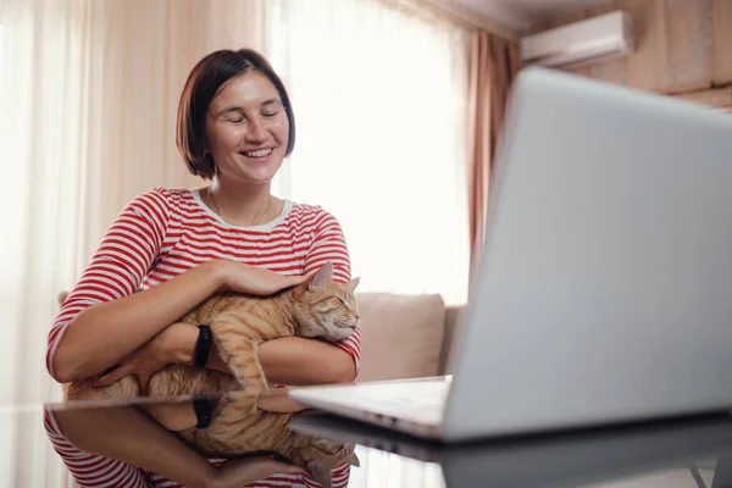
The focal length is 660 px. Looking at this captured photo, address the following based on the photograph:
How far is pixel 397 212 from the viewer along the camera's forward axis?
336 centimetres

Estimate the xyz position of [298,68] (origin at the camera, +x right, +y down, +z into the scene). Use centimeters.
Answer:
(-30, -78, 295)

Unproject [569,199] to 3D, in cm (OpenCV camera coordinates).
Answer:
(12, -3, 40)

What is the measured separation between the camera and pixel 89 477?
38 centimetres

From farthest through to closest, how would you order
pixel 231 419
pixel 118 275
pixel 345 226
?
pixel 345 226
pixel 118 275
pixel 231 419

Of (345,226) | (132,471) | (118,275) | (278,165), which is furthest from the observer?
(345,226)

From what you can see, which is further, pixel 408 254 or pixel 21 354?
pixel 408 254

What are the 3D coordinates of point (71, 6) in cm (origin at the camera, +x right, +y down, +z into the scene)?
(-103, -83, 232)

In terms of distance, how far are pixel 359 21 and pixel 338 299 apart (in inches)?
94.6

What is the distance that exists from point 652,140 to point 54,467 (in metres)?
0.43

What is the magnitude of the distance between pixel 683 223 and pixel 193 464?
356mm

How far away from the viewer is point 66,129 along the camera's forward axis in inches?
90.9

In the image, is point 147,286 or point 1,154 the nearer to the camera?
point 147,286

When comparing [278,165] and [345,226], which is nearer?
[278,165]

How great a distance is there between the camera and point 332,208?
120 inches

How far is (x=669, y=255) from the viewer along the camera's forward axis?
0.46m

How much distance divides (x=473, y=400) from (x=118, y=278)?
0.89 m

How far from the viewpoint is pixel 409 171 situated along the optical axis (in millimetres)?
3445

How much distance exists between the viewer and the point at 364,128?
323cm

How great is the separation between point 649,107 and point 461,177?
337cm

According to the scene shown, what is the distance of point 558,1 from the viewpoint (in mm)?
3867

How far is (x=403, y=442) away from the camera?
18.2 inches

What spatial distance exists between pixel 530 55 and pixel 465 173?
907 mm
